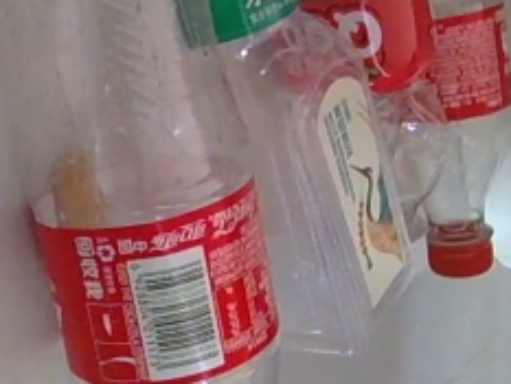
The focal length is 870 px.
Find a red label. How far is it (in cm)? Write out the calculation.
Location: (163, 301)
Endpoints: (59, 314), (266, 274)
Apparent size = √((266 − 59)² + (314 − 274)²) = 211 px
Physical size ≈ 5.6 cm
Depth = focal length × physical size ÷ apparent size = 870 × 5.6 ÷ 211 = 23.1 cm
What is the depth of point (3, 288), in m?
0.245
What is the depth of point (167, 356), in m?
0.220
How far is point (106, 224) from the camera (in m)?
0.214
